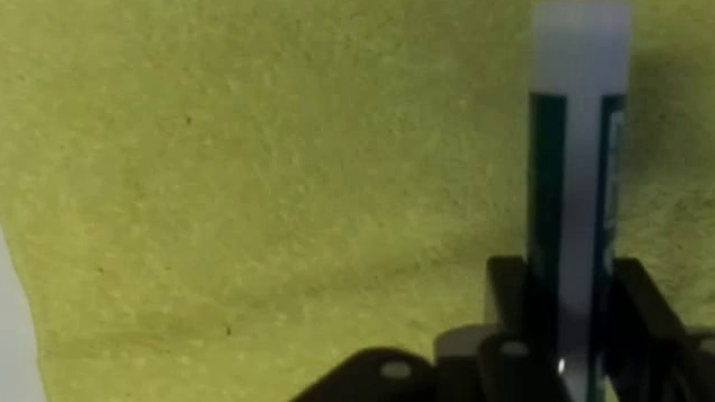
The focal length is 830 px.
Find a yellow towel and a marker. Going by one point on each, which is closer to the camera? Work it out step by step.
Yellow towel: pixel (245, 119), depth ~ 22.7 cm
Marker: pixel (581, 26), depth ~ 14.5 cm
Depths: 14.5 < 22.7
Closer: marker
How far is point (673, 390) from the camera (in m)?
0.130
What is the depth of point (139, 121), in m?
0.231
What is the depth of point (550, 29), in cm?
14.7
